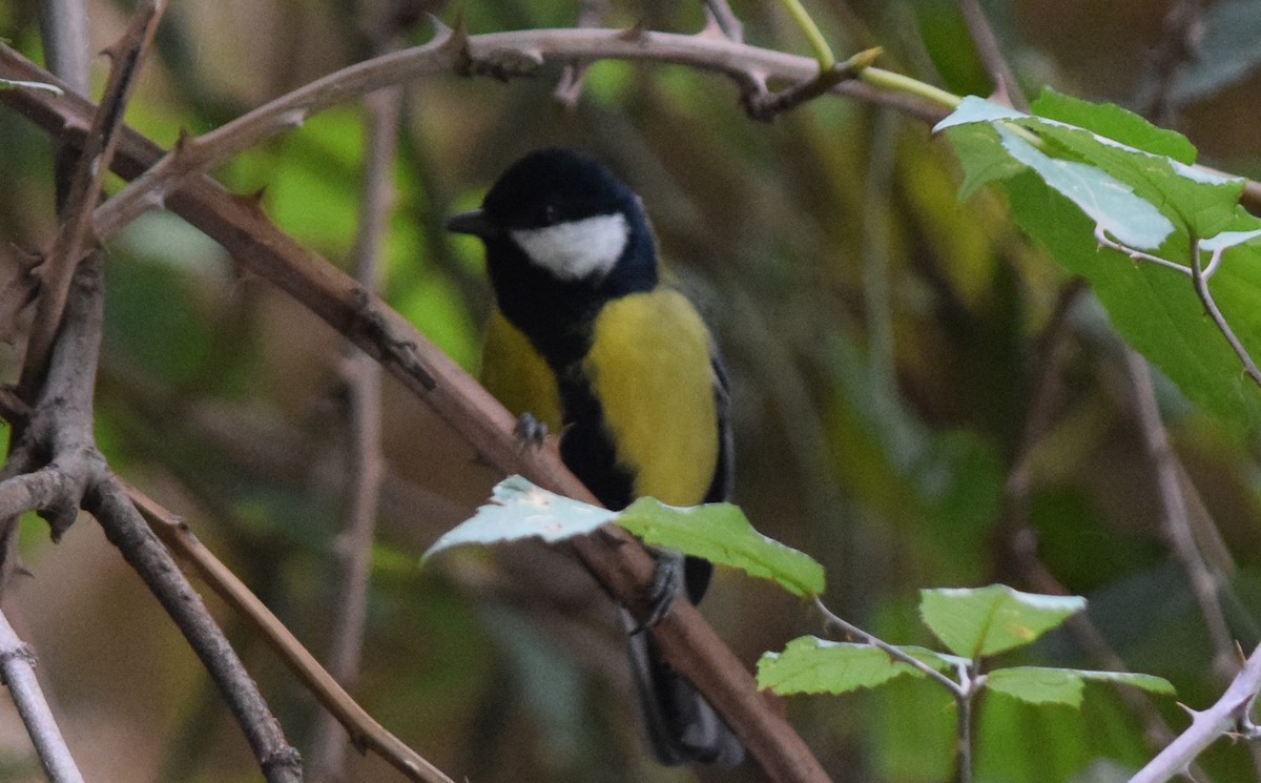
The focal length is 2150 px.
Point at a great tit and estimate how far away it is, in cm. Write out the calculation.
Pixel: (610, 380)
Edges: (543, 153), (725, 764)
Size in pixels = √((725 - 543)² + (764 - 153)²) = 638 px
Real size ≈ 12.8 cm
Depth = focal length · real size / size in pixels = 2150 · 12.8 / 638 = 43.1 cm
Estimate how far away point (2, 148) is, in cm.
44.0
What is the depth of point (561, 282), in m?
0.438
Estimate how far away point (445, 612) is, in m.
0.487
